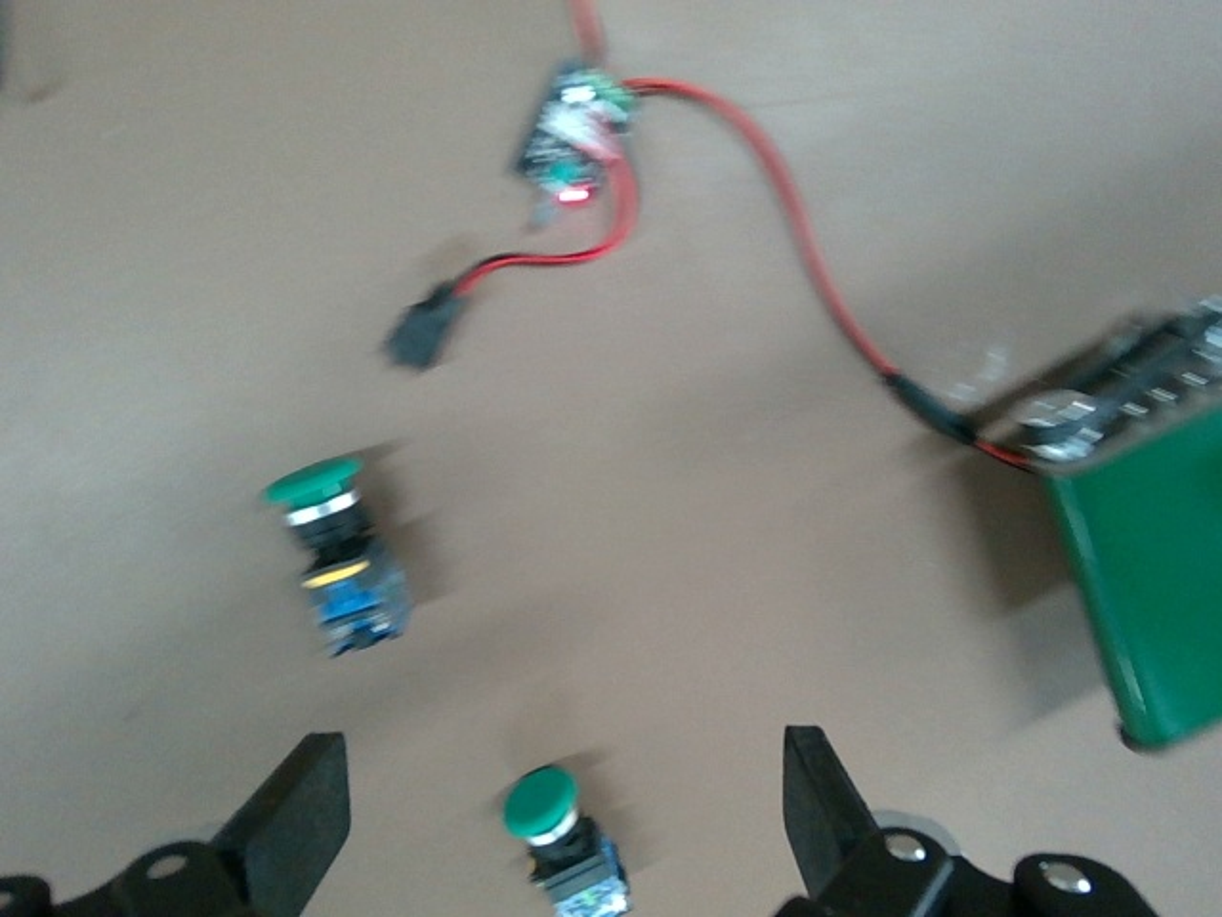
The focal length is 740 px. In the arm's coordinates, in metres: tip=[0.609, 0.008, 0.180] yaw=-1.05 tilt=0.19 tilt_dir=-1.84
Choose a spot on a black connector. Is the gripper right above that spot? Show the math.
Black connector: at (413, 344)
Where the gripper would land: (539, 511)
Error right in the image ~ -0.049 m
Error up in the image ~ 0.080 m
Image right, in the arm's axes = (cos(yaw), sin(yaw)) = (cos(-1.05), sin(-1.05)) = (0.498, -0.867)
Image up, in the arm's axes = (-sin(yaw), cos(yaw)) = (0.867, 0.498)
Move = error right * image right + error up * image up = -0.049 * (0.498, -0.867) + 0.080 * (0.867, 0.498) = (0.045, 0.082) m
Goal = tip + move = (0.609, 0.008) + (0.045, 0.082) = (0.654, 0.090) m
Distance to move = sqrt(0.045**2 + 0.082**2) = 0.094 m
Lined up (within 0.02 m)? 0.094 >= 0.02, so no
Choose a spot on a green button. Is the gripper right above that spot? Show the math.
Green button: at (541, 801)
Where the gripper would land: (539, 511)
Error right in the image ~ -0.006 m
Error up in the image ~ -0.139 m
Image right, in the arm's axes = (cos(yaw), sin(yaw)) = (cos(-1.05), sin(-1.05)) = (0.498, -0.867)
Image up, in the arm's axes = (-sin(yaw), cos(yaw)) = (0.867, 0.498)
Move = error right * image right + error up * image up = -0.006 * (0.498, -0.867) + (-0.139) * (0.867, 0.498) = (-0.124, -0.064) m
Goal = tip + move = (0.609, 0.008) + (-0.124, -0.064) = (0.485, -0.056) m
Distance to move = sqrt((-0.124)**2 + (-0.064)**2) = 0.140 m
Lined up (within 0.02 m)? 0.140 >= 0.02, so no
